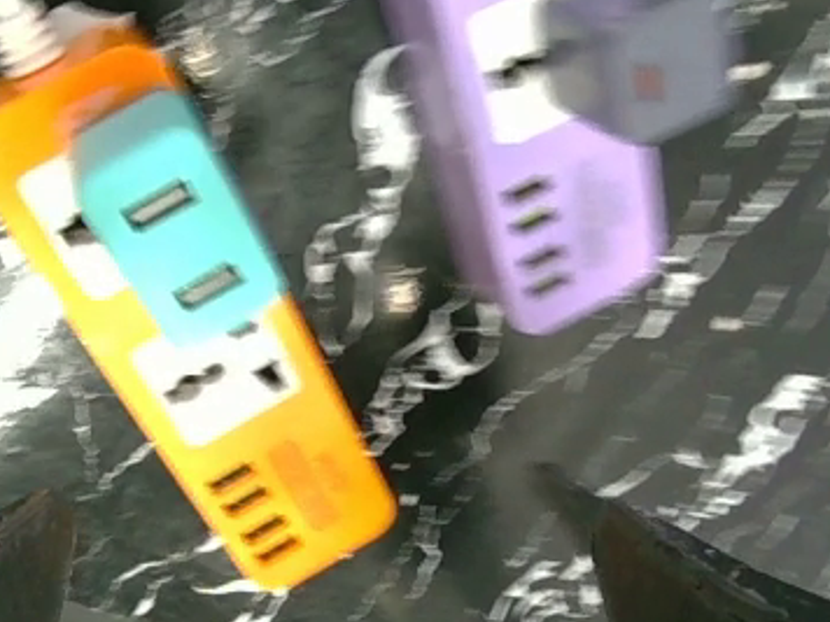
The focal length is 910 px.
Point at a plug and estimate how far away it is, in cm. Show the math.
Location: (639, 45)
Edges: (546, 52), (733, 52)
Apparent size = 733 - 546 = 187 px
Real size ≈ 4.0 cm
Distance from the camera = focal length × real size / apparent size = 910 × 4.0 / 187 = 19.5 cm
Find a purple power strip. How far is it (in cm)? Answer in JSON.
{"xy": [553, 201], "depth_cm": 24.1}
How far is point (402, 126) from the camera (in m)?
0.252
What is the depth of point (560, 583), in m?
0.370
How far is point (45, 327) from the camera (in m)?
0.245
